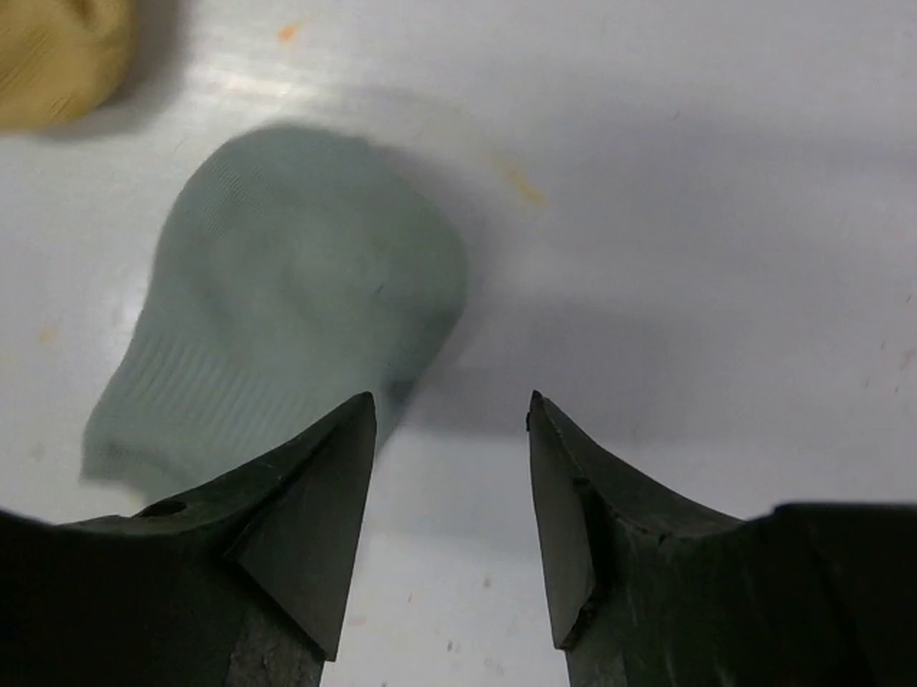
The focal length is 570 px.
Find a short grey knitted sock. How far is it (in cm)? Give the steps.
Pixel: (307, 286)
Opposite edges: (152, 281), (413, 382)
Size in pixels = sqrt((413 - 152)^2 + (382 - 281)^2) = 280 px
True size: about 7.8 cm
Depth = focal length * true size / size in pixels = 570 * 7.8 / 280 = 15.9 cm
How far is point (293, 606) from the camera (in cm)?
8.4
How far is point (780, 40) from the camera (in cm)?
14.5
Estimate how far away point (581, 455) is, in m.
0.101
